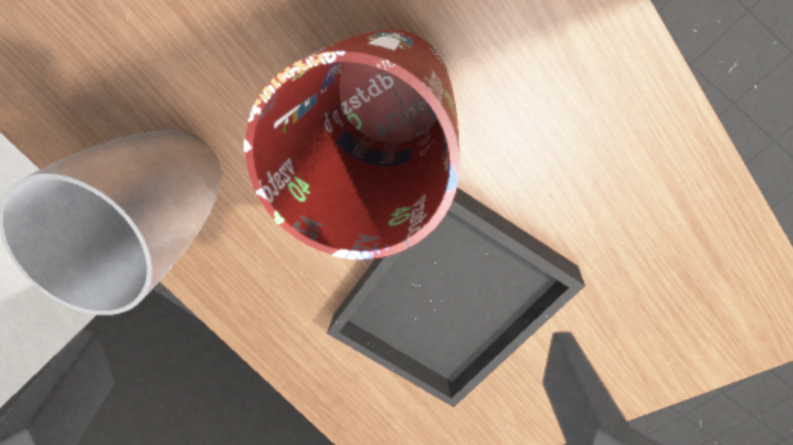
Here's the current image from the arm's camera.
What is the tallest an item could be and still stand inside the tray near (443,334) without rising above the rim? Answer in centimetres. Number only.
2

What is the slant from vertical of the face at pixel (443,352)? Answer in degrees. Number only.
90

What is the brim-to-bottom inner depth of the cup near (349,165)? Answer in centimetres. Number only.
14

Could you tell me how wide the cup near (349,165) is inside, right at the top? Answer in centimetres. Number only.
9

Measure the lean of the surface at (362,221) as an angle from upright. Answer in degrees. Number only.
2

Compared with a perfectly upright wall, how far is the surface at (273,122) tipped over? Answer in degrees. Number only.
2

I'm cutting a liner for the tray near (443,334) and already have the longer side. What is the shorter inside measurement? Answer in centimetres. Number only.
11

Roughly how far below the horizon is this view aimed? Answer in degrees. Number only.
62

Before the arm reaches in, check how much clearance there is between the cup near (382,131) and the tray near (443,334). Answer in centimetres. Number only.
3

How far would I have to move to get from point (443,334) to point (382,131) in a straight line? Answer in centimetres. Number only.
18

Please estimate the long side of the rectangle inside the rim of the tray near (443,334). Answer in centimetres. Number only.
14

